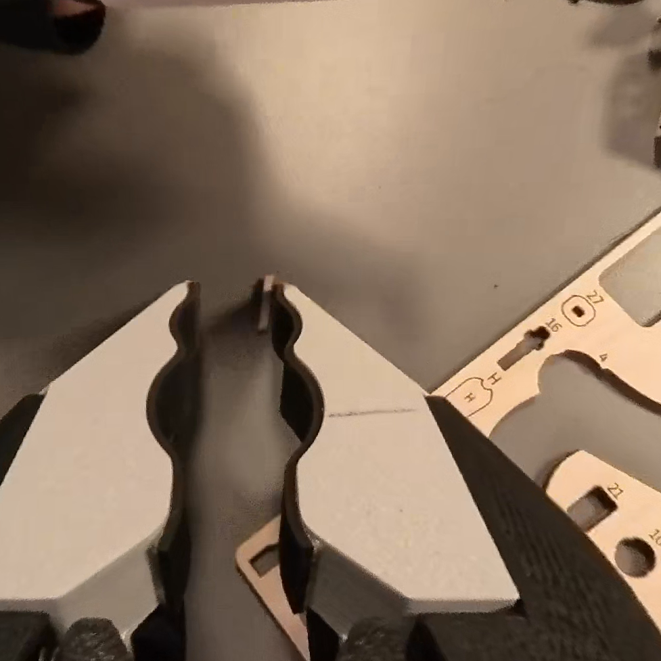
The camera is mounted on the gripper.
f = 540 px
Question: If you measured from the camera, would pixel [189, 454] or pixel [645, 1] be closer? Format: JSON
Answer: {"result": "pixel [189, 454]"}

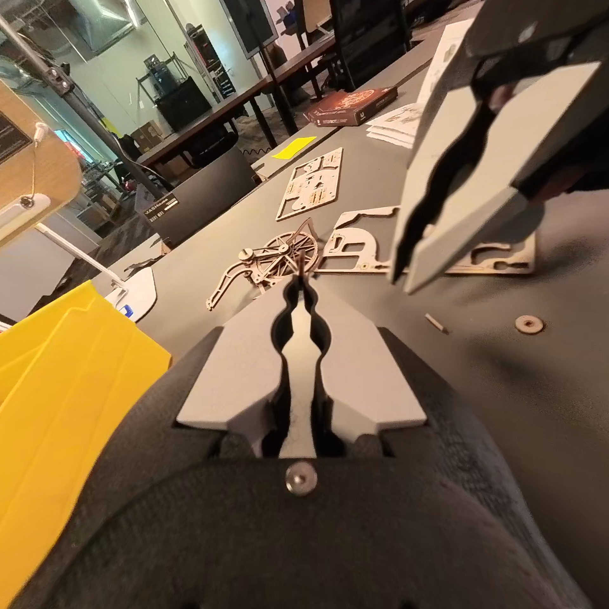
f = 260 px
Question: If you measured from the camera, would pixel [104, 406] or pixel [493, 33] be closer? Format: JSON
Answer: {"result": "pixel [493, 33]"}

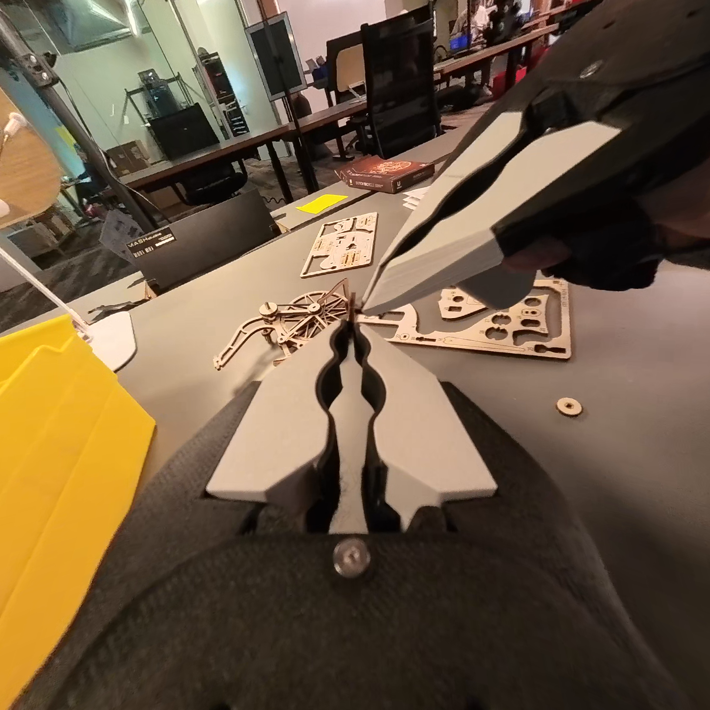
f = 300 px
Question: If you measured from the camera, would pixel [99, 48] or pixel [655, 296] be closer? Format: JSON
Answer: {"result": "pixel [655, 296]"}

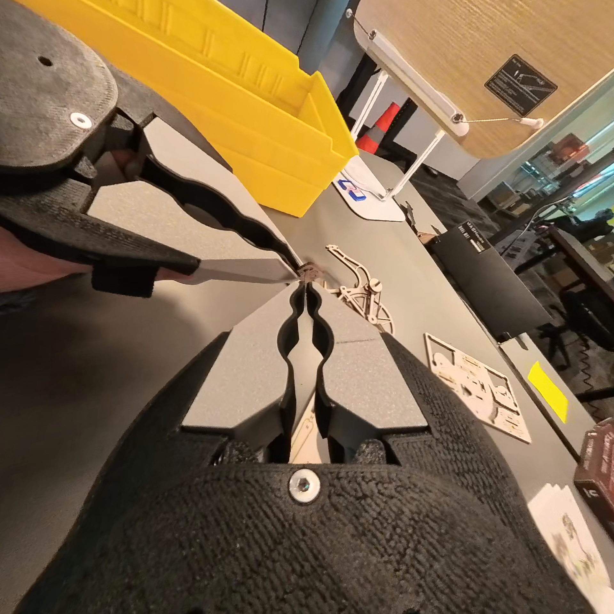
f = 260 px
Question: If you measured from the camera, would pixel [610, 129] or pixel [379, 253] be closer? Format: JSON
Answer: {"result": "pixel [379, 253]"}

